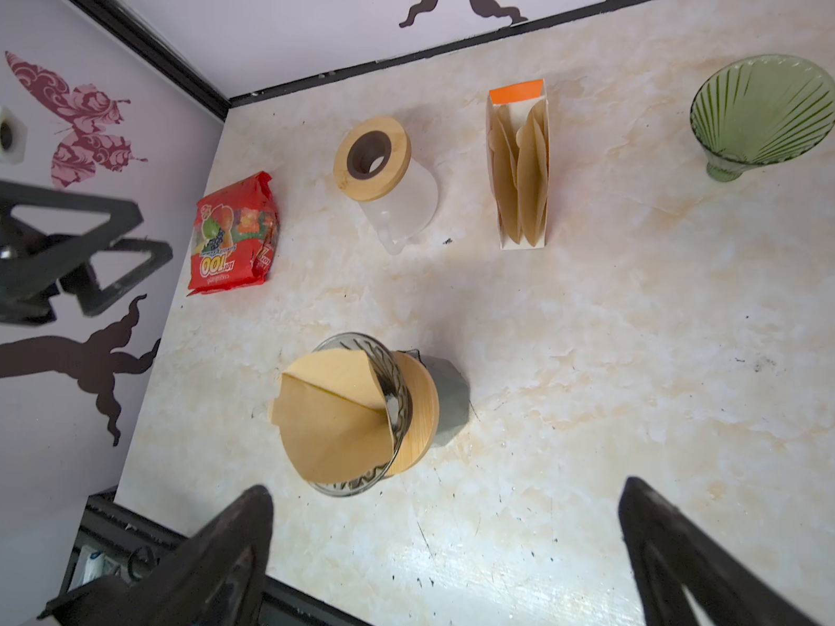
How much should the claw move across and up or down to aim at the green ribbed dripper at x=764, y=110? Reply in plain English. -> Approximately 28.0 cm right and 8.6 cm up.
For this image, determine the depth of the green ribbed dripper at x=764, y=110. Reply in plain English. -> The green ribbed dripper at x=764, y=110 sits about 30.3 cm away.
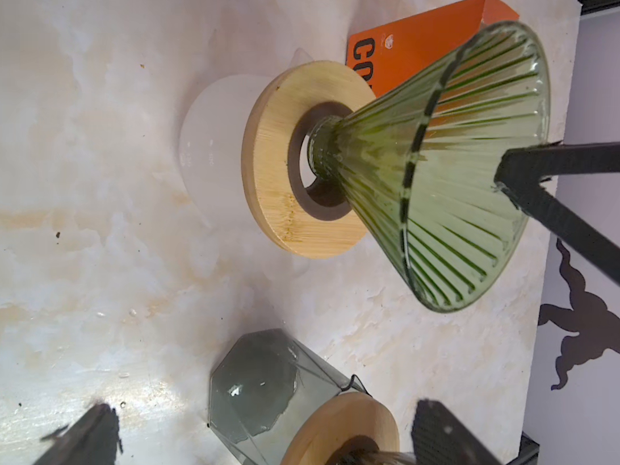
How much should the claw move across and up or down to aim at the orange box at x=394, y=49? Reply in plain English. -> Approximately 10.6 cm right and 6.0 cm up.
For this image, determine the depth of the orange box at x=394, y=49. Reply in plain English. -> The orange box at x=394, y=49 sits about 29.8 cm away.
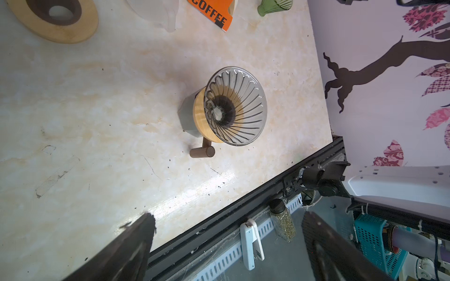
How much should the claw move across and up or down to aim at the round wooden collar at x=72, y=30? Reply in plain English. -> Approximately 24.0 cm left and 11.3 cm up.
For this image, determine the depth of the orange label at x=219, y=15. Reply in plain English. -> The orange label at x=219, y=15 sits about 38.0 cm away.
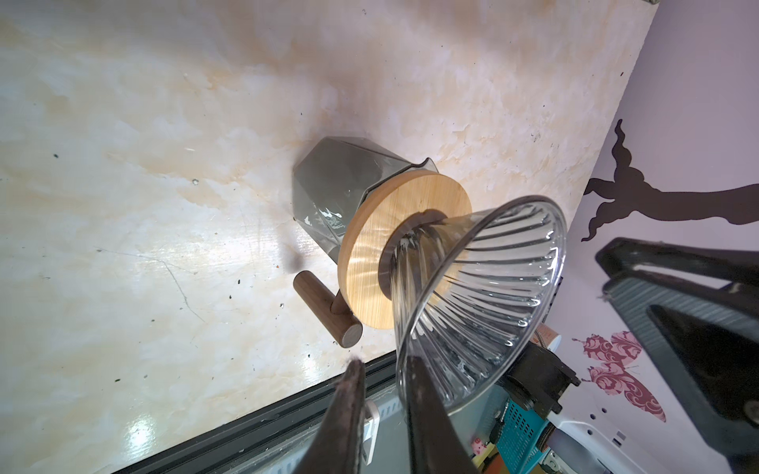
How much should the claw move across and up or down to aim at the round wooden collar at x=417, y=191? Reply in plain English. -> Approximately 2.0 cm right and 3.8 cm up.
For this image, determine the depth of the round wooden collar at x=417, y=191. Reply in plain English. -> The round wooden collar at x=417, y=191 sits about 14.7 cm away.
